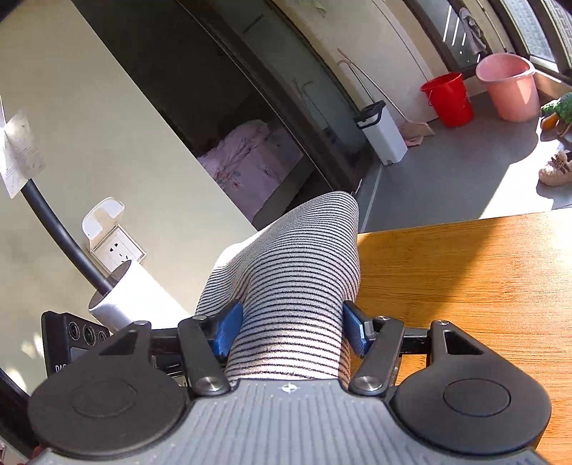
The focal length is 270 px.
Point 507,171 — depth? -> 0.88 m
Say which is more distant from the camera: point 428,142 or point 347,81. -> point 347,81
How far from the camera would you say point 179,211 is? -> 0.65 m
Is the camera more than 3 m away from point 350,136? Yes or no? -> no
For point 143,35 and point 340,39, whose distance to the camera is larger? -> point 340,39
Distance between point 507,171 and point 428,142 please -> 0.75 m
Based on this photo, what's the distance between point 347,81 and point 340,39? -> 0.36 m
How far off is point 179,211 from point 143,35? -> 1.43 m
